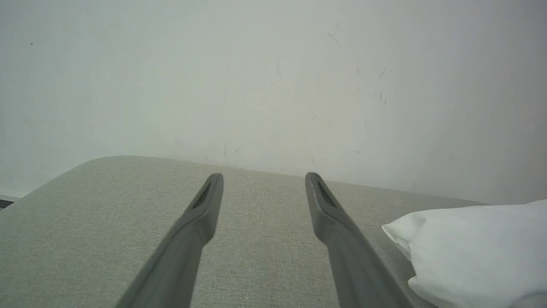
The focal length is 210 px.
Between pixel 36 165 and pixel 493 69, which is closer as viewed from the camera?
pixel 493 69

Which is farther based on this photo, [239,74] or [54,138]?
[54,138]

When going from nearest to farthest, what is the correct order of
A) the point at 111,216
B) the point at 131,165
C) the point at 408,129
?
1. the point at 111,216
2. the point at 131,165
3. the point at 408,129

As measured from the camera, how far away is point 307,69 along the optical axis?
535mm

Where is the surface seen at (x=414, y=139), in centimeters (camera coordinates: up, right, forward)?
(2.7, 42.4, 61.4)

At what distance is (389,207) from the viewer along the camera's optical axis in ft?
1.32

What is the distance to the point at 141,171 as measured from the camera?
41.9cm

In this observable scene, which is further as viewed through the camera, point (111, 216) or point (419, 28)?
point (419, 28)

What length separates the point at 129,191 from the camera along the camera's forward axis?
350 mm

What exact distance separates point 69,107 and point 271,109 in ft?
1.89

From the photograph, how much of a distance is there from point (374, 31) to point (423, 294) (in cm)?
52.9

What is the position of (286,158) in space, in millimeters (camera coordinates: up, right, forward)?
(-29, 47, 641)

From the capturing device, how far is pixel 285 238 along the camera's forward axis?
0.29m

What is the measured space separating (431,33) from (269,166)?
1.793ft

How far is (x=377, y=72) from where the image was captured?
537mm

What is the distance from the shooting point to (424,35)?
0.50 metres

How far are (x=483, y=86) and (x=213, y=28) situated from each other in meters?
0.73

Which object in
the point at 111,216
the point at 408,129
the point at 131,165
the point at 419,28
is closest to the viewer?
the point at 111,216

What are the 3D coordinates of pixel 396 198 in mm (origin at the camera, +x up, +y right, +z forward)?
(-106, 265, 440)

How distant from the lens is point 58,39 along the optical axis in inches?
19.92

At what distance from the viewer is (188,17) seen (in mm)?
488

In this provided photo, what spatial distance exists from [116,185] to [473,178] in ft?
3.25

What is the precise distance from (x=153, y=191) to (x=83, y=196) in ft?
0.33
